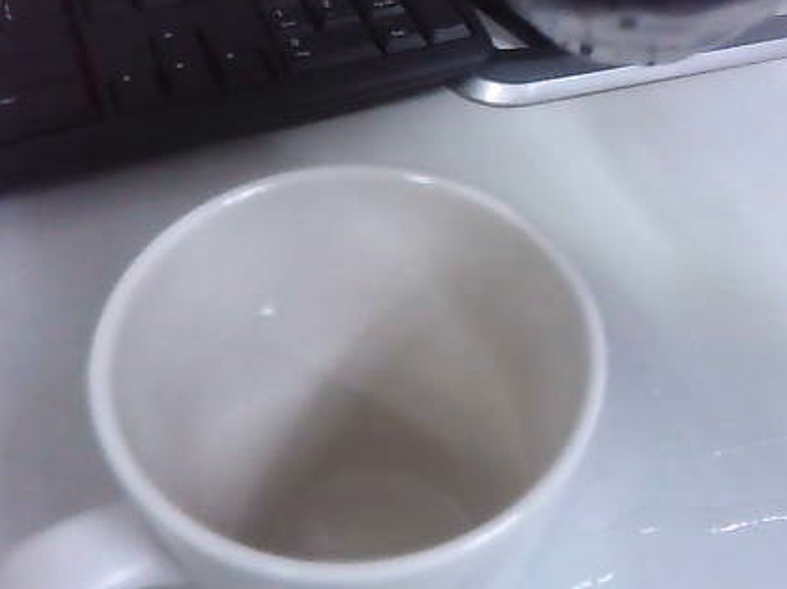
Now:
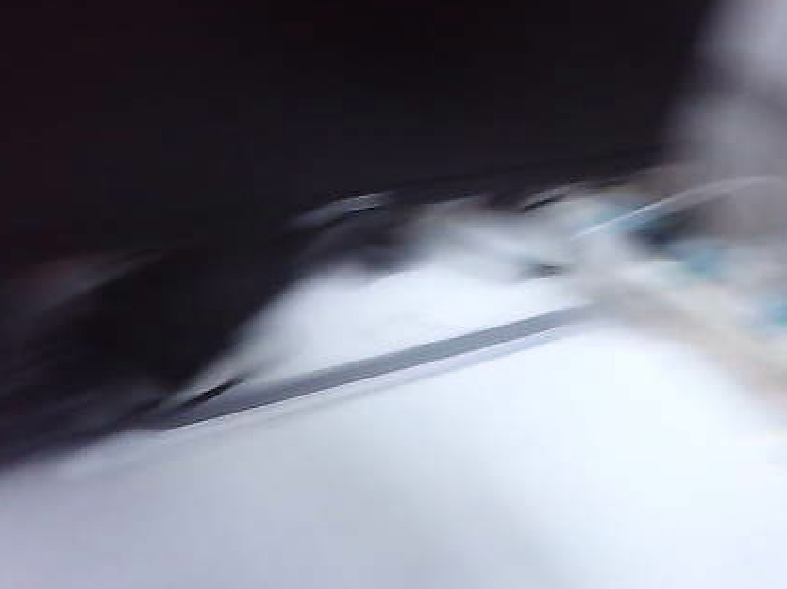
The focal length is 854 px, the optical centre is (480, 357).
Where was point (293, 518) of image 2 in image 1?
[681, 192]
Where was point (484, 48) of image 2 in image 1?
out of view
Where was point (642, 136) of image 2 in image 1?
out of view
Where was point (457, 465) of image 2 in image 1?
out of view
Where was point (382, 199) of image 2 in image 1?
out of view
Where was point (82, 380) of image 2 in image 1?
[456, 8]
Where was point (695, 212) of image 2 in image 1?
out of view
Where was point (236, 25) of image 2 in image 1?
out of view
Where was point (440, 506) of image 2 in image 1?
out of view
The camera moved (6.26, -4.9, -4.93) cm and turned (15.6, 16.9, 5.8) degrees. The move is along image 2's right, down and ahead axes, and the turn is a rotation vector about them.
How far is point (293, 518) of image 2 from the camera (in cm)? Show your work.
Same point in image 1: (681, 192)
Lens distortion: small
Corrected for the turn = (681, 192) rotated by (-15.6, -16.9, -5.8) degrees = (418, 423)
Parallax in x = 418 - 293 = 125 px
Pixels from centre = 418 - 480 = -62 px
Depth = (focal length * move right - pixels from centre * move ahead) / parallax = (854 * 6.26 - (-62) * (-4.93)) / 125 = (5346.04 - 305.66) / 125 = 5040.38 / 125 = 40.3 cm
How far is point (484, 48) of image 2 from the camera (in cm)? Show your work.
Same point in image 1: out of view, so can't triangulate
Depth by eye ≈ 43.8 cm
